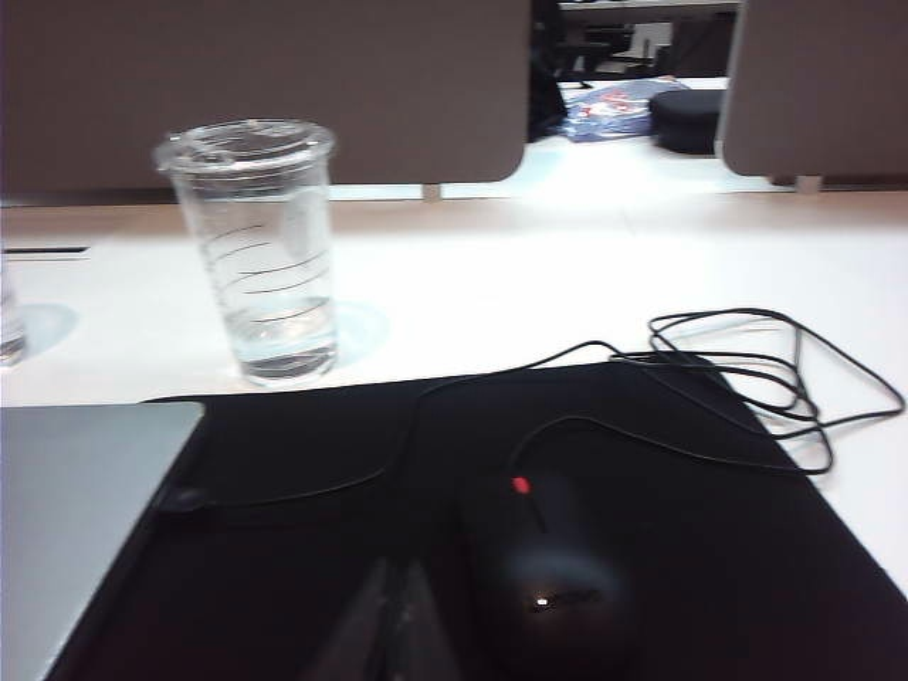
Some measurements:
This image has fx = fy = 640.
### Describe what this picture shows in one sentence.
A black wired mouse with a red scroll wheel rests on a black mat on a white desk, beside a flat silver device and clear cups, with grey dividers behind.

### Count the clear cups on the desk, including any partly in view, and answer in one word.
Two

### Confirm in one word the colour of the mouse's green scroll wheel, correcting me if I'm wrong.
Red

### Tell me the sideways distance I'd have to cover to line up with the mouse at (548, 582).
0.038 metres to the right.

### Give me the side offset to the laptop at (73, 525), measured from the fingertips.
0.160 metres to the left.

